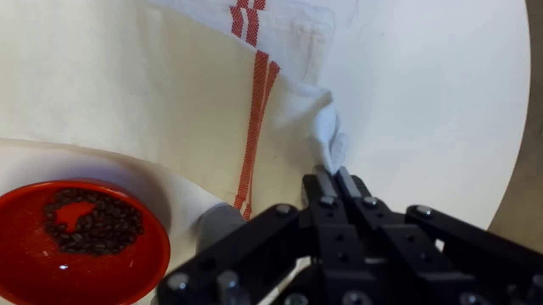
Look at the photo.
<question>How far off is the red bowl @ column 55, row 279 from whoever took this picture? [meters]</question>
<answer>0.332 meters.</answer>
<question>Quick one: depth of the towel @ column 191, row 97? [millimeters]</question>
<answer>291 millimeters.</answer>
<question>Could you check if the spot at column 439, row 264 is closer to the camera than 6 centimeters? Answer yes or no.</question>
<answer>No.</answer>
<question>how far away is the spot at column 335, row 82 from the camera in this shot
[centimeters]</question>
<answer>32.2 centimeters.</answer>
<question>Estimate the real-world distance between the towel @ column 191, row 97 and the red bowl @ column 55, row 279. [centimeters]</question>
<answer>24.6 centimeters.</answer>
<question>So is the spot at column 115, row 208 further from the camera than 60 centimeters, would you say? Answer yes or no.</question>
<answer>No.</answer>
